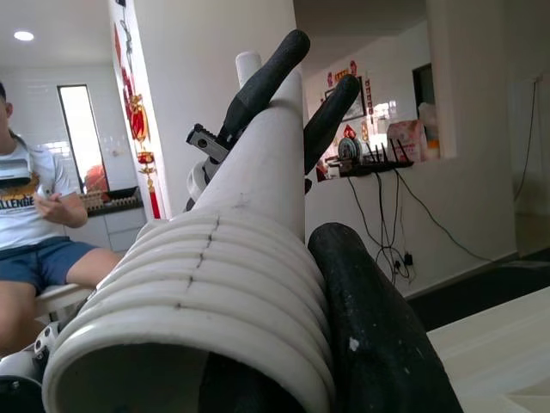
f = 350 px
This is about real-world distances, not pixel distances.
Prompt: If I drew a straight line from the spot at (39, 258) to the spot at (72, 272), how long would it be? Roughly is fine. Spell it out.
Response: One hundred twenty-eight millimetres.

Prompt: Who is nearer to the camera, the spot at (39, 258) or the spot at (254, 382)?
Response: The spot at (254, 382).

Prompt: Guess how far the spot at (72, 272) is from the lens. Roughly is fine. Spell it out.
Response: One thousand one hundred thirty-six millimetres.

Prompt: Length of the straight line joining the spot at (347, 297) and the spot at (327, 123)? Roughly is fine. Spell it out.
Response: One hundred forty-five millimetres.

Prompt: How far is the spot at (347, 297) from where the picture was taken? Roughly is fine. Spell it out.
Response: Seventy-two millimetres.

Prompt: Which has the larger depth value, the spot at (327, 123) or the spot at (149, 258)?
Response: The spot at (327, 123).

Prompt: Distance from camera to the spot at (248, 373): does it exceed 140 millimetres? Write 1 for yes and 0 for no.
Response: 0

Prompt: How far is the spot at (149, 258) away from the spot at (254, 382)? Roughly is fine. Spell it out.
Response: Thirty-three millimetres.

